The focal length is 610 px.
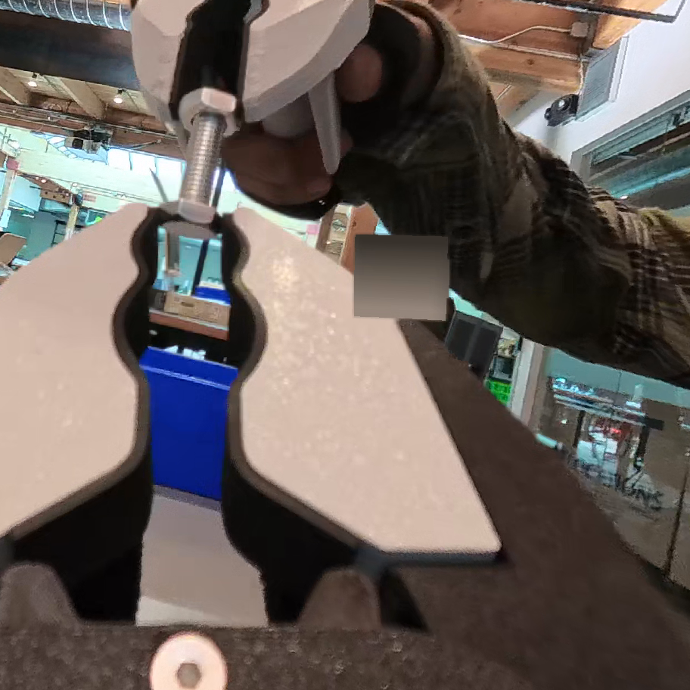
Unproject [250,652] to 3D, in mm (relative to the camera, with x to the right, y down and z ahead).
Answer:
(-9, 25, 55)

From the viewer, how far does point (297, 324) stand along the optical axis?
94mm

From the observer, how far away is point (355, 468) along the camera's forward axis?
0.250 ft

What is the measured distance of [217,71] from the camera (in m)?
0.176

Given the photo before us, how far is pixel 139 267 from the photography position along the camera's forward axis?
3.85 inches

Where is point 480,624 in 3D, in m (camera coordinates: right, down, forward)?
(0.011, 0.025, 0.066)

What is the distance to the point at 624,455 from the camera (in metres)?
3.939

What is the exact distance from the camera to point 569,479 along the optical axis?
0.271 ft

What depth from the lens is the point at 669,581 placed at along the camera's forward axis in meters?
3.593

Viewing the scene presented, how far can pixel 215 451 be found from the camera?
562 millimetres

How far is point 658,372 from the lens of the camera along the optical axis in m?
0.469
